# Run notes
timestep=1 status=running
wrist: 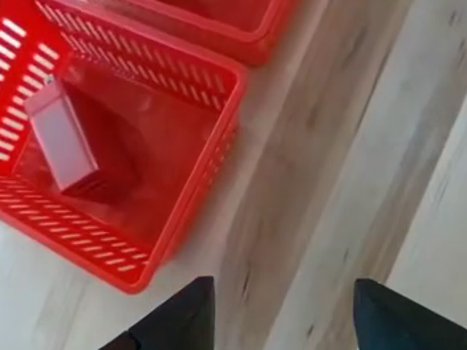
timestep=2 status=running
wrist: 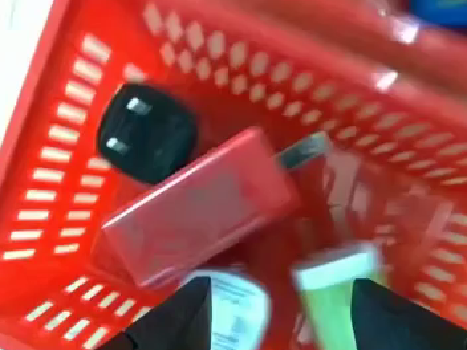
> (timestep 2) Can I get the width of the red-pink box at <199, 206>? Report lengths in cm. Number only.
2.6
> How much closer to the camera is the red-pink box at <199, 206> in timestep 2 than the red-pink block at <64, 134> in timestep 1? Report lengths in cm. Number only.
9.4
